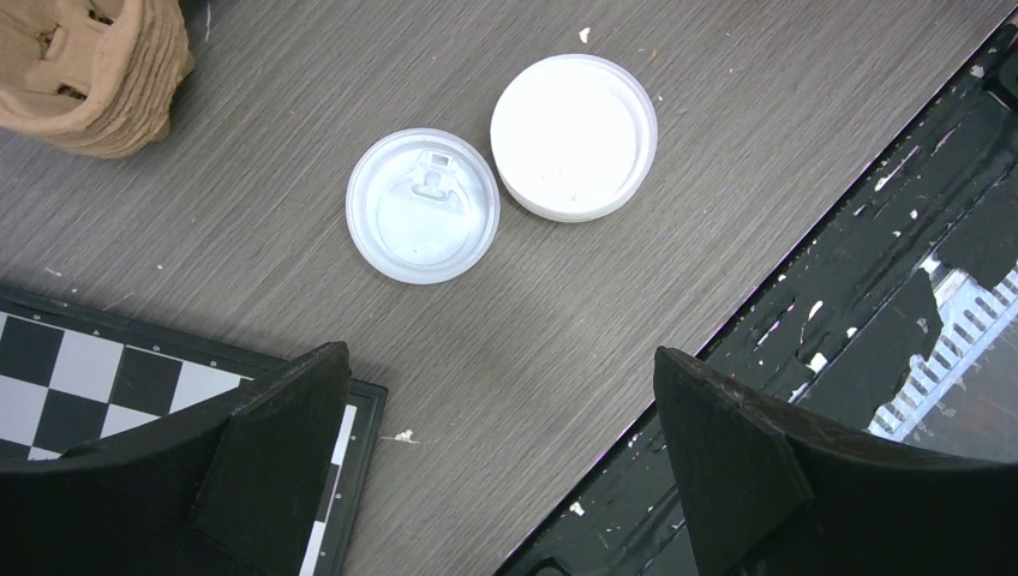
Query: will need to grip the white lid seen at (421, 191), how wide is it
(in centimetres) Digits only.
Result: 9.1
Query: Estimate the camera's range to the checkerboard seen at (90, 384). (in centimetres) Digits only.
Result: 30.3
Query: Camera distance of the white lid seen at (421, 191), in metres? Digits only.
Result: 0.321
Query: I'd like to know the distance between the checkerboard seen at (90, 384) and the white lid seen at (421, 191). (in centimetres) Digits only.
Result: 22.7
